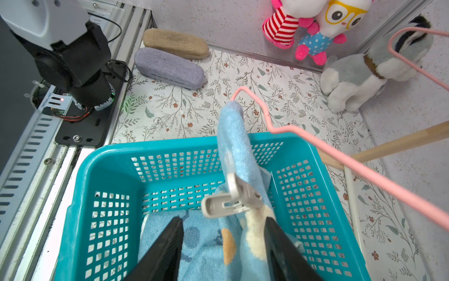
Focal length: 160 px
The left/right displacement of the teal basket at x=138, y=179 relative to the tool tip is one hundred forty-three millimetres left.
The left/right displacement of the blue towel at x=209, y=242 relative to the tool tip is twenty millimetres left.
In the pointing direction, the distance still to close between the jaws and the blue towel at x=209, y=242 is seventy-nine millimetres.
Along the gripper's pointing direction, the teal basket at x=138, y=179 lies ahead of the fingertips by one hundred forty-one millimetres.
